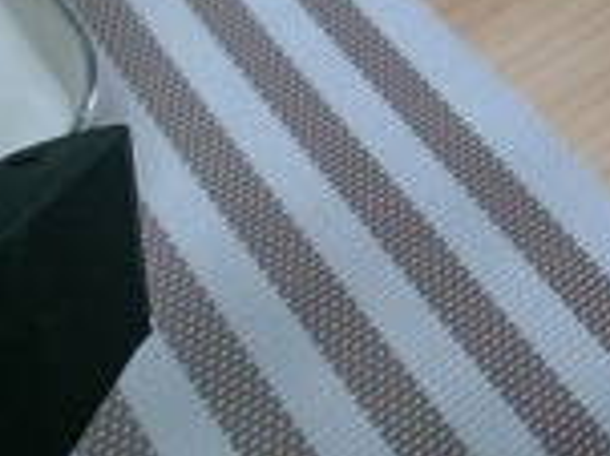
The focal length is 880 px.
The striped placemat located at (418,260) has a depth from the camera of 18cm.
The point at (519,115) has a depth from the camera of 20cm.
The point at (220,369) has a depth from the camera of 18cm.
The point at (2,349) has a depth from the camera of 7cm.
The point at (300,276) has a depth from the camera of 18cm.
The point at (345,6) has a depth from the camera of 22cm.
